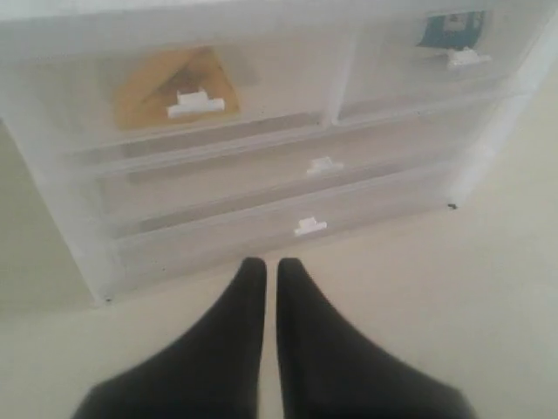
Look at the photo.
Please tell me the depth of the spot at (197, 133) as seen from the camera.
27.6 cm
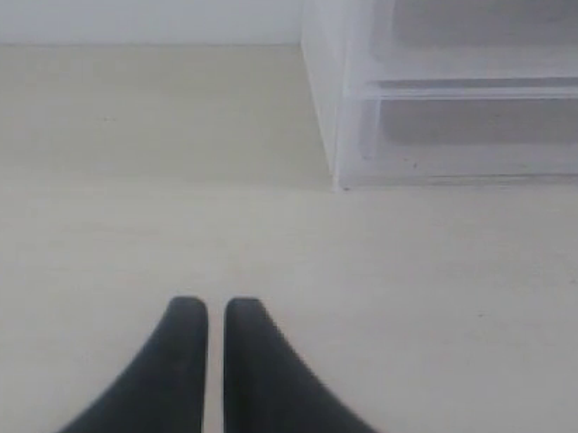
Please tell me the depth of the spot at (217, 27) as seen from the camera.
68.3 cm
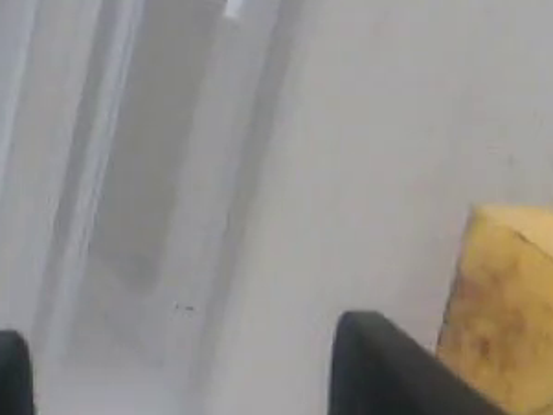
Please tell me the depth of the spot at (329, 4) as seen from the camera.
32.7 cm
